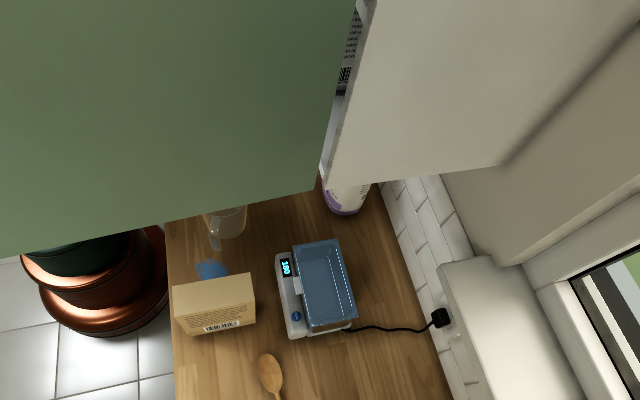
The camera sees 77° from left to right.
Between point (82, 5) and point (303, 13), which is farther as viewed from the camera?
point (303, 13)

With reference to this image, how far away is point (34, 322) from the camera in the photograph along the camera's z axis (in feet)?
5.500

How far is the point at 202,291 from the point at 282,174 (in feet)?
1.244

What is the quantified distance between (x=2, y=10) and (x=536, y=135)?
0.599m

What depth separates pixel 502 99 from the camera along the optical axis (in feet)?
1.583

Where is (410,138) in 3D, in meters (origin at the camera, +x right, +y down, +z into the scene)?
(0.115, -0.078, 0.510)

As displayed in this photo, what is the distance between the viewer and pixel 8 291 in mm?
1722

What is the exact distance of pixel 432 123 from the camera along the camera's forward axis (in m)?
0.492

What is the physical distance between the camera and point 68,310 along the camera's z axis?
1.531 metres

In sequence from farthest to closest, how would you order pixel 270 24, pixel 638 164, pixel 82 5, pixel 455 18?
pixel 638 164
pixel 455 18
pixel 270 24
pixel 82 5

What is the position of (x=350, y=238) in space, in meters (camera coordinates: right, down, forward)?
(0.082, 0.103, 1.079)

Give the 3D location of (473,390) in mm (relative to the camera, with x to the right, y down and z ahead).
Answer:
(314, 390, 823)

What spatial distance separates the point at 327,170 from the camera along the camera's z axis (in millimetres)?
547

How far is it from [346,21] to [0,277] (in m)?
2.053

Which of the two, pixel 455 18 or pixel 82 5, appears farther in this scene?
pixel 455 18

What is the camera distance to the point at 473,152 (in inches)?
22.95

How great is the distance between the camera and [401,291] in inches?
40.34

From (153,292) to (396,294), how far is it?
105.6cm

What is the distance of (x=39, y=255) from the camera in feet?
3.830

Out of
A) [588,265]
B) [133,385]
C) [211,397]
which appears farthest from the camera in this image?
[133,385]

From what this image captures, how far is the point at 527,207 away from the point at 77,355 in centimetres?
177.2

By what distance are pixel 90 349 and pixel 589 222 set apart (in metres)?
1.811

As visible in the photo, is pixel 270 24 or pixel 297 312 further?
pixel 297 312
